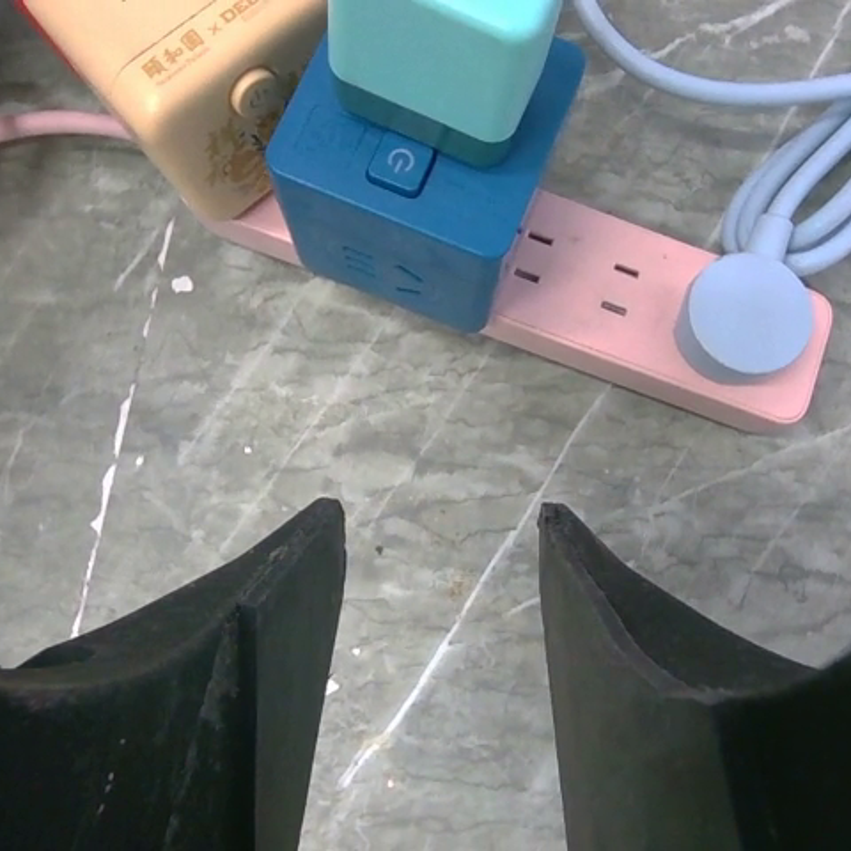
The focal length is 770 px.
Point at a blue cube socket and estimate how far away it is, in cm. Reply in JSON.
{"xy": [405, 217], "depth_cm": 17.2}
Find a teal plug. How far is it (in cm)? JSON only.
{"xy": [435, 61], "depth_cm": 14.4}
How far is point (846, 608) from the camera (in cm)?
25.6
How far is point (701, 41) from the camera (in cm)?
26.8
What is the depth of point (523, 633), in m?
0.254
